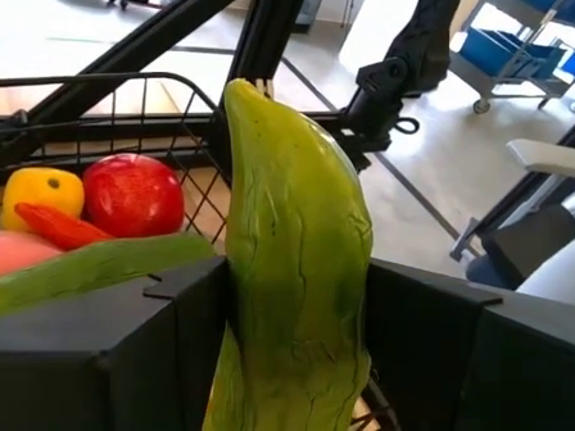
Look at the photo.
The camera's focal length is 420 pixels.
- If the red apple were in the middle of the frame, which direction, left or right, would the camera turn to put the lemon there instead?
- Left
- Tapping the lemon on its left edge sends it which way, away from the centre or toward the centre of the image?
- Toward the centre
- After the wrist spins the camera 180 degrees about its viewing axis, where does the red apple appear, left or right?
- Right
